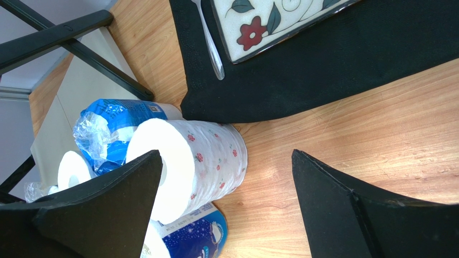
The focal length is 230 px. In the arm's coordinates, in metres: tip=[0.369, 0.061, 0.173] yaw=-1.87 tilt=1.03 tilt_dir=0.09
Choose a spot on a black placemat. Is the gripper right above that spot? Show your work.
Black placemat: pixel (388, 38)
Where the gripper would land: (297, 145)
Gap right in the picture ≈ 0.094 m
Gap up in the picture ≈ 0.102 m
Picture right, in the arm's axes = (cos(yaw), sin(yaw)) = (cos(-1.87), sin(-1.87)) = (-0.295, -0.956)
Picture up, in the arm's axes = (-sin(yaw), cos(yaw)) = (0.956, -0.295)
Move = gap right × picture right + gap up × picture up = 0.094 × (-0.295, -0.956) + 0.102 × (0.956, -0.295) = (0.070, -0.120) m
New position = tip + move = (0.369, 0.061) + (0.070, -0.120) = (0.439, -0.059) m
Distance to move = √(0.070² + (-0.120)²) = 0.139 m
Lined up (within 0.02 m)? 0.139 ≥ 0.02, so no
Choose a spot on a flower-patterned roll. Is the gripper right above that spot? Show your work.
Flower-patterned roll: pixel (201, 148)
Where the gripper would land: (297, 145)
Gap right in the picture ≈ -0.071 m
Gap up in the picture ≈ -0.001 m
Picture right, in the arm's axes = (cos(yaw), sin(yaw)) = (cos(-1.87), sin(-1.87)) = (-0.295, -0.956)
Picture up, in the arm's axes = (-sin(yaw), cos(yaw)) = (0.956, -0.295)
Move = gap right × picture right + gap up × picture up = -0.071 × (-0.295, -0.956) + (-0.001) × (0.956, -0.295) = (0.020, 0.068) m
New position = tip + move = (0.369, 0.061) + (0.020, 0.068) = (0.389, 0.129) m
Distance to move = √(0.020² + 0.068²) = 0.071 m
Lined up (within 0.02 m)? 0.071 ≥ 0.02, so no
